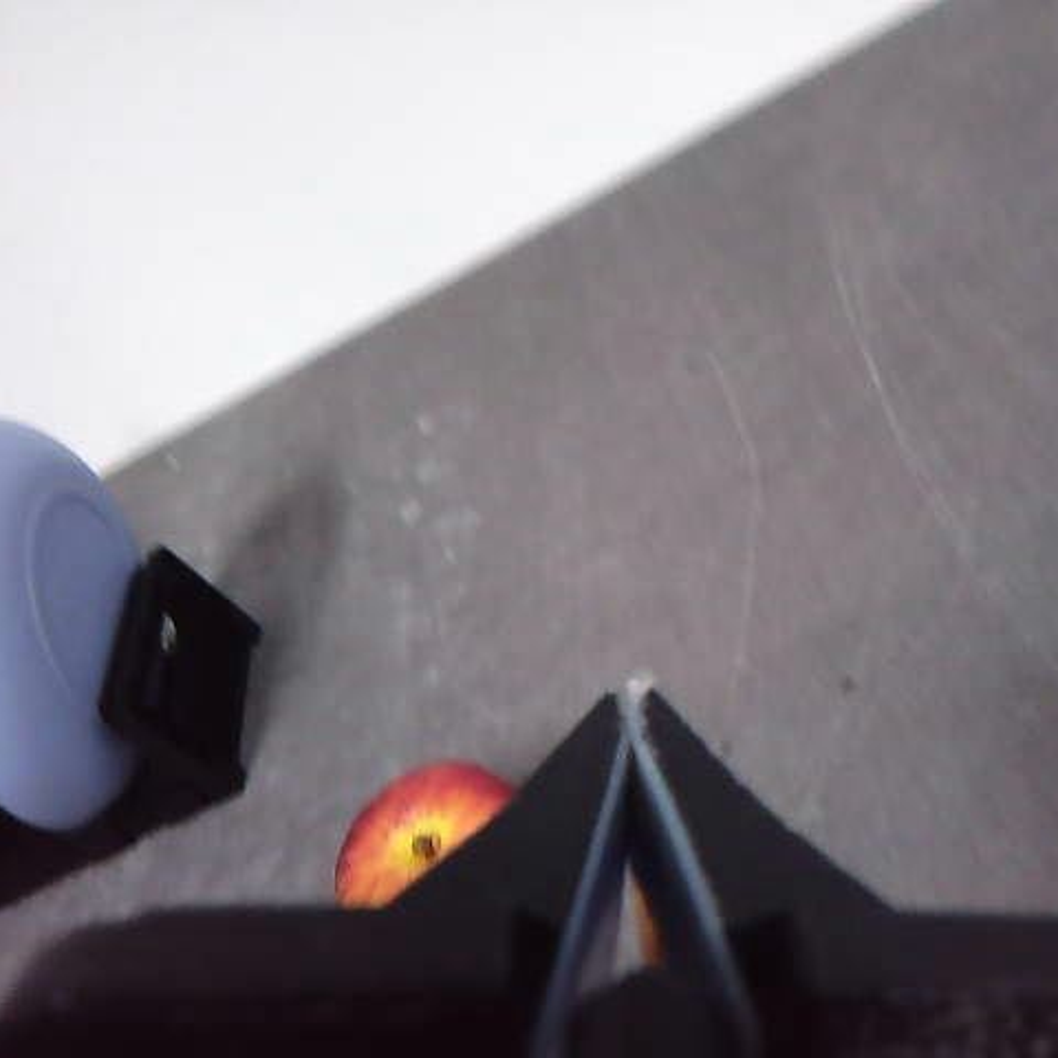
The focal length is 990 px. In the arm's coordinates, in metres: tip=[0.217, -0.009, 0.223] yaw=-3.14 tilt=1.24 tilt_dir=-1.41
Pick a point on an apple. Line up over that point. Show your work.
Apple: pixel (428, 810)
Spot straight below the gripper: below the picture
Gap right in the picture ~ -0.145 m
Gap up in the picture ~ 0.108 m
Picture right, in the arm's axes = (cos(yaw), sin(yaw)) = (cos(-3.14), sin(-3.14)) = (-1.000, -0.002)
Picture up, in the arm's axes = (-sin(yaw), cos(yaw)) = (0.002, -1.000)
Move = gap right * picture right + gap up * picture up = -0.145 * (-1.000, -0.002) + 0.108 * (0.002, -1.000) = (0.145, -0.108) m
Goal = tip + move = (0.217, -0.009) + (0.145, -0.108) = (0.362, -0.117) m
Length of the move = sqrt(0.145**2 + (-0.108)**2) = 0.181 m
Lined up to begin with (within 0.02 m)? 0.181 >= 0.02, so no
